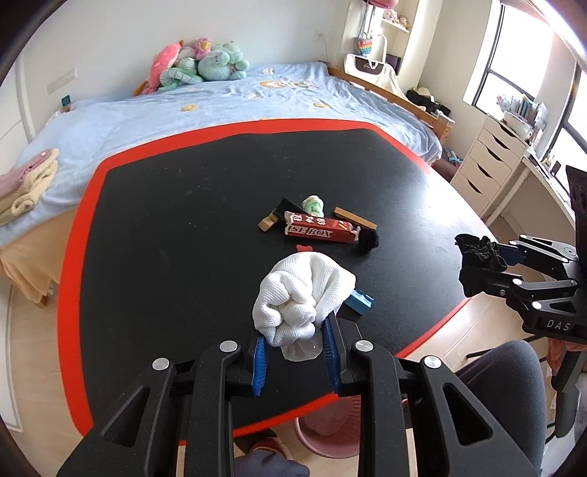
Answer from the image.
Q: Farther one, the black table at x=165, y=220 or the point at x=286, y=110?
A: point at x=286, y=110
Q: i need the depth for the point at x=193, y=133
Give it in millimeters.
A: 405
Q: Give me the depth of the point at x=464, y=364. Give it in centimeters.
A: 63.1
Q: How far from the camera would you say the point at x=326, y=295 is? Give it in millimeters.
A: 104
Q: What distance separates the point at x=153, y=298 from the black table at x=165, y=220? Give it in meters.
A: 0.109
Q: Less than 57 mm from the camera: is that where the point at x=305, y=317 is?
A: no
